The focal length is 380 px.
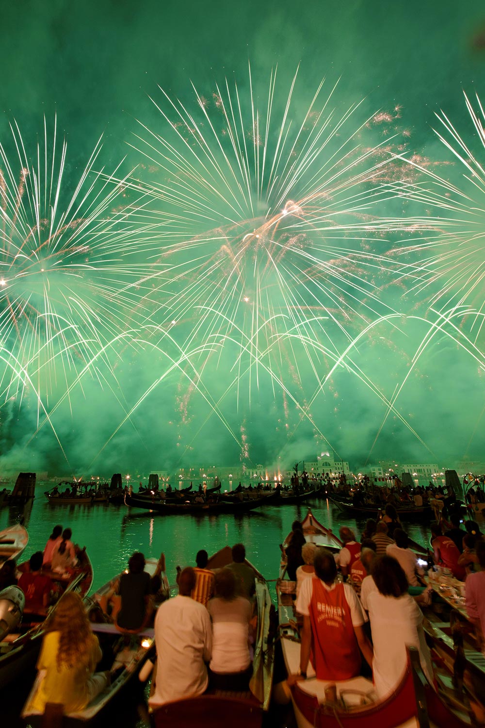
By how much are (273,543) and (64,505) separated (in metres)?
50.9

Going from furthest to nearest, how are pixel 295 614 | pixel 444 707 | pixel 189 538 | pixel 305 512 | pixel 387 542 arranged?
pixel 305 512
pixel 189 538
pixel 387 542
pixel 295 614
pixel 444 707

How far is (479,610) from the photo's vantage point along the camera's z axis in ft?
16.0

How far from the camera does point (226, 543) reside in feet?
73.9

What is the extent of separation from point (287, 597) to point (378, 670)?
169 inches

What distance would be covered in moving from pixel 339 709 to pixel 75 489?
73.8 meters

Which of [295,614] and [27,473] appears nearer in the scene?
[295,614]

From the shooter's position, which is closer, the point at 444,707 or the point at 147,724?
the point at 444,707

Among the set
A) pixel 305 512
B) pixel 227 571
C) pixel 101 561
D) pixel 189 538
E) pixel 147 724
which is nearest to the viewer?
pixel 227 571

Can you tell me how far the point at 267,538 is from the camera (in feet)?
79.9

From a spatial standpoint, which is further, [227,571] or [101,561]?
[101,561]

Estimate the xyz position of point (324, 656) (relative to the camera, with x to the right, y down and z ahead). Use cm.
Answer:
(81, 286, 368)

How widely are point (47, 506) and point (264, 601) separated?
61706 mm

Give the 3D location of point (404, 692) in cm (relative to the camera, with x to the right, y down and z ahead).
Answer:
(122, 248, 284)

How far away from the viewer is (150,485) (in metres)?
73.5

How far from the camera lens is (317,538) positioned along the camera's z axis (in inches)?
513

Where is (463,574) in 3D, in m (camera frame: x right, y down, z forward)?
(4.47, 4.26, 7.61)

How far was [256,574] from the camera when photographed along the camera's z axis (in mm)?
8469

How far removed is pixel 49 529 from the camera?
29.0 meters

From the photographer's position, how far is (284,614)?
664 cm

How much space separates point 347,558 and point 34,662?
5.83 metres

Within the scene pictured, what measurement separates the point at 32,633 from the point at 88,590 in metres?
3.65

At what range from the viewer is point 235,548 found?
6770 millimetres
